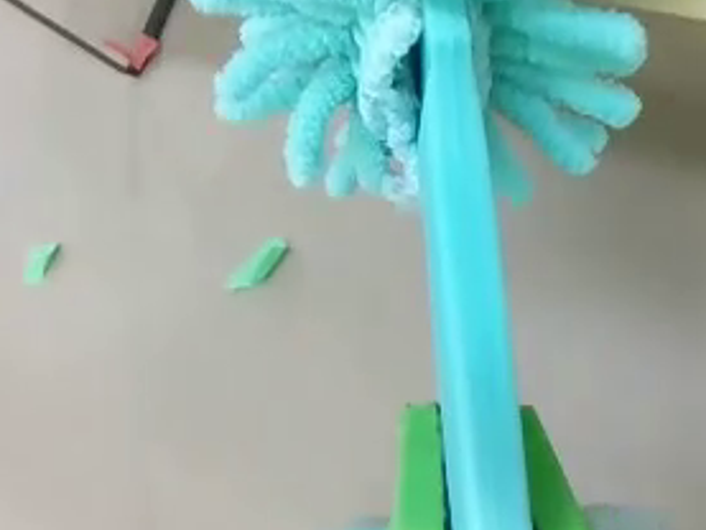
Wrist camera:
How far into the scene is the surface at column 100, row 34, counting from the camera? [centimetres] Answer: Roughly 53.0 cm from the viewpoint.
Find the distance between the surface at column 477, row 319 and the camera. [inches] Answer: Estimated at 4.9 in.
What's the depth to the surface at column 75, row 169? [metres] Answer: 0.512 m or so.
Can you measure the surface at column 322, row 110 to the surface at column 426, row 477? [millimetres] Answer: I get 74 mm.
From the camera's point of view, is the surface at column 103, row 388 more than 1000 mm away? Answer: nope
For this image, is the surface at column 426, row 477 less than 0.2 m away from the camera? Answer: yep
